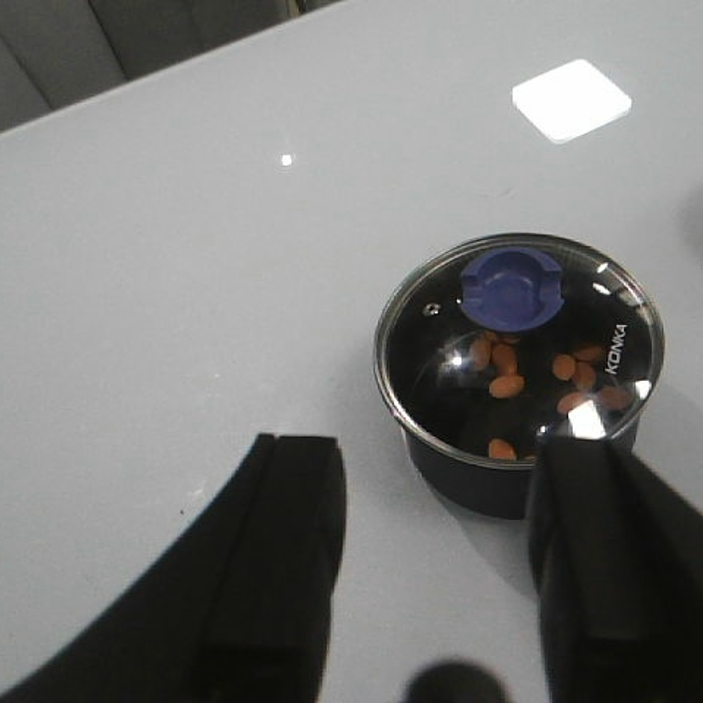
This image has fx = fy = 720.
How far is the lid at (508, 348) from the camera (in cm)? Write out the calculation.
True size ≈ 17.1 cm
Endpoints: (379, 386), (653, 307)
Size in pixels = sqrt((653 - 379)^2 + (386 - 307)^2) = 285 px
Distance from the camera = focal length * true size / size in pixels = 720 * 17.1 / 285 = 43.2 cm
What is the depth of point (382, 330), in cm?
45.9
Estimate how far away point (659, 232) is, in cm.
58.9
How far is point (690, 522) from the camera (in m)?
0.087
